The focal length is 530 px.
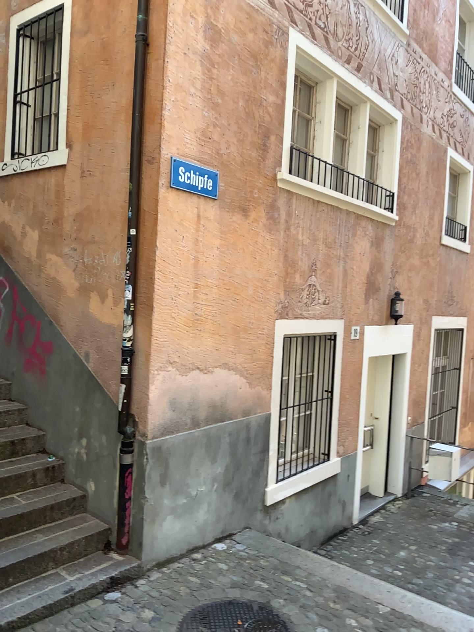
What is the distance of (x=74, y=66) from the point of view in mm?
4359

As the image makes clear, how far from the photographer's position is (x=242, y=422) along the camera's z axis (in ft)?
15.2

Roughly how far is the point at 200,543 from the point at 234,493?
0.53 meters

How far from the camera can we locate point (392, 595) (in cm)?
370

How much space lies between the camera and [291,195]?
496 centimetres

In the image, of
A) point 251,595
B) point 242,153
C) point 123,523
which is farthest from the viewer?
point 242,153

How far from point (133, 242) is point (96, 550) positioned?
2.24 metres

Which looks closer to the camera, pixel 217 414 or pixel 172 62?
pixel 172 62

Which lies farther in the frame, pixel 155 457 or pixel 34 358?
pixel 34 358

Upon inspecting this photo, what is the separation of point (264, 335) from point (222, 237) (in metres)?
1.06

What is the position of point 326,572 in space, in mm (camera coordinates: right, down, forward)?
(658, 1937, 3938)

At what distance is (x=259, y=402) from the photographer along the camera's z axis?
4828 millimetres

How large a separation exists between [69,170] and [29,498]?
2592 millimetres

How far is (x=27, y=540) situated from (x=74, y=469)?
2.31ft

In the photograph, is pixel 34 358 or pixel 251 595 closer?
pixel 251 595

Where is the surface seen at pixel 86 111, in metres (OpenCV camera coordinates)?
(-1.22, -1.64, 4.25)

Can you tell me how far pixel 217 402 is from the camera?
4.36 m

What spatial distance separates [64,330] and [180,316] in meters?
1.10

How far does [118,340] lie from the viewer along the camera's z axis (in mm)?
3922

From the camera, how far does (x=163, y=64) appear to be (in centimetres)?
359

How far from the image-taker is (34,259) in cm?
467

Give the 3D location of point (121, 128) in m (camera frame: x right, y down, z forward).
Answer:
(-0.87, -1.39, 3.92)

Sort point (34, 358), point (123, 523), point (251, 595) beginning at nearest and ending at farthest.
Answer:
point (251, 595) < point (123, 523) < point (34, 358)
